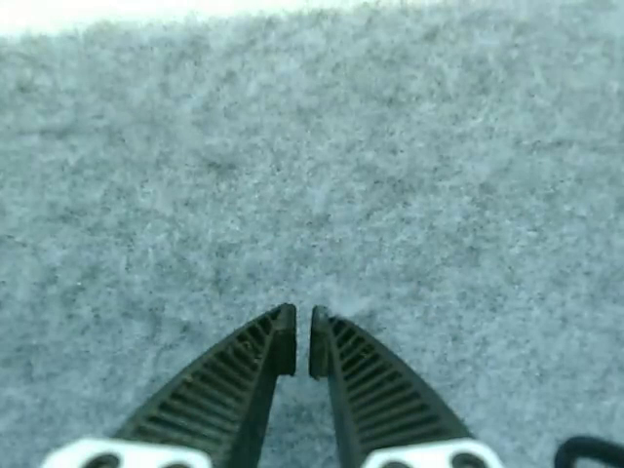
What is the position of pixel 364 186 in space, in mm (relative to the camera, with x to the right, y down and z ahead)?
(13, -15, 141)

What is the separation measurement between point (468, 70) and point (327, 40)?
0.158 feet

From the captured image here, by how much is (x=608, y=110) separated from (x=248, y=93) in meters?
0.118

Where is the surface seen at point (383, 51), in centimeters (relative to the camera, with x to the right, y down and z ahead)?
(2.0, -6.1, 14.8)

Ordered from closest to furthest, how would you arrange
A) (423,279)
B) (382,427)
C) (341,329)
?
(382,427)
(341,329)
(423,279)

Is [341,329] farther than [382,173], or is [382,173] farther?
[382,173]

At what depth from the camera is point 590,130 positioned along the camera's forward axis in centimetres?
14.3

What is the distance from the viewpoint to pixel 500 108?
0.144m

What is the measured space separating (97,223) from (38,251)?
0.020m

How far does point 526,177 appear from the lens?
5.54 inches

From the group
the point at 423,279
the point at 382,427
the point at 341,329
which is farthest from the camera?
the point at 423,279

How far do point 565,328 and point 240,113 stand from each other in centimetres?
12.2

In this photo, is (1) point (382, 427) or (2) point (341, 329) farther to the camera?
(2) point (341, 329)

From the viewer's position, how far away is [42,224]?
0.461 ft

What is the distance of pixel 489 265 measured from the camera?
5.40 inches

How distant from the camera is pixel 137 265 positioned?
138mm

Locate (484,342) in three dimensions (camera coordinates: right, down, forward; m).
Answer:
(0.049, 0.033, 0.134)

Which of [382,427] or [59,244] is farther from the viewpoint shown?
[59,244]

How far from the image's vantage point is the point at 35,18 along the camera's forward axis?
15.1 cm

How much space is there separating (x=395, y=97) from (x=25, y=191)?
0.124 meters

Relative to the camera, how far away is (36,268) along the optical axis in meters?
0.139

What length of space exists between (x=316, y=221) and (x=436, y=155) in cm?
4.4

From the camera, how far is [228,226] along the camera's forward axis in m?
0.140
